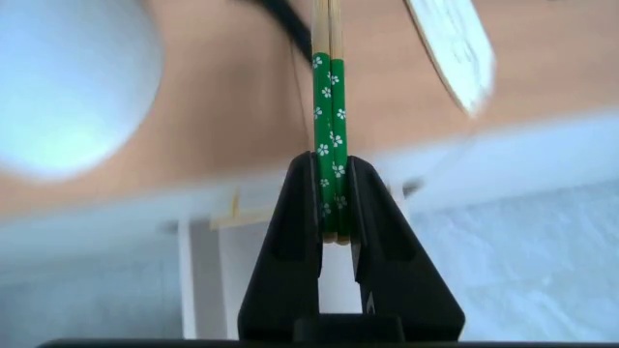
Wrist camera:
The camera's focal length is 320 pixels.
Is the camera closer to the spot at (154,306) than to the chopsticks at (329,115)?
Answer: no
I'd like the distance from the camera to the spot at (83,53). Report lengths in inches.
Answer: Maybe 8.4 inches.
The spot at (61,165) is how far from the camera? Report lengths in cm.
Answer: Somewhere near 22.3 centimetres.
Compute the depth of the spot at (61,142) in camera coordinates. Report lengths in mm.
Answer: The camera is 219 millimetres from the spot at (61,142).
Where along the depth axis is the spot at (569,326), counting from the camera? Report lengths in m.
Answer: 0.912 metres or so.
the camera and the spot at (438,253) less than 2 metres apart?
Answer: yes
